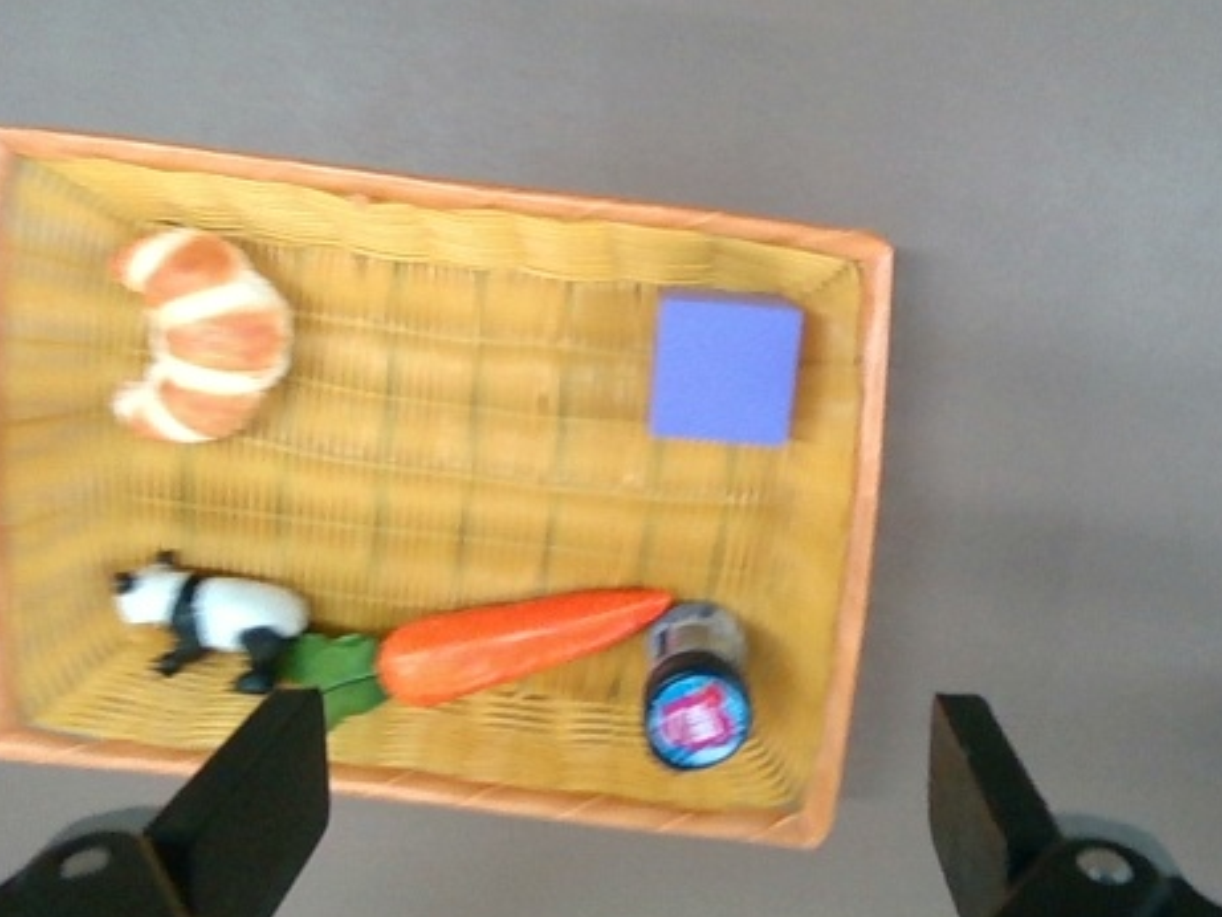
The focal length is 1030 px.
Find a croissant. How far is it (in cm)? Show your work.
Position in the image: (221, 329)
Edge pixels: (202, 231), (202, 441)
Size in pixels = 441 − 231 = 210 px
Actual size ≈ 9.5 cm
Depth = focal length × actual size ÷ size in pixels = 1030 × 9.5 ÷ 210 = 46.6 cm
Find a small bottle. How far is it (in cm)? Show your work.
Position in the image: (698, 714)
Edge pixels: (648, 686), (743, 686)
Size in pixels = 743 − 648 = 95 px
Actual size ≈ 4.1 cm
Depth = focal length × actual size ÷ size in pixels = 1030 × 4.1 ÷ 95 = 44.5 cm
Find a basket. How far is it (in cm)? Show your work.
Position in the image: (451, 454)
Edge pixels: (371, 796), (440, 180)
Size in pixels = √((440 − 371)² + (796 − 180)²) = 620 px
Actual size ≈ 28.0 cm
Depth = focal length × actual size ÷ size in pixels = 1030 × 28.0 ÷ 620 = 46.5 cm
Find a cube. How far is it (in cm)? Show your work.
Position in the image: (727, 348)
Edge pixels: (719, 440), (732, 295)
Size in pixels = √((732 − 719)² + (440 − 295)²) = 146 px
Actual size ≈ 6.3 cm
Depth = focal length × actual size ÷ size in pixels = 1030 × 6.3 ÷ 146 = 44.4 cm
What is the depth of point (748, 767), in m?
0.495
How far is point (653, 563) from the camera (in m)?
0.518
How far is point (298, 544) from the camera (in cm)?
51.5
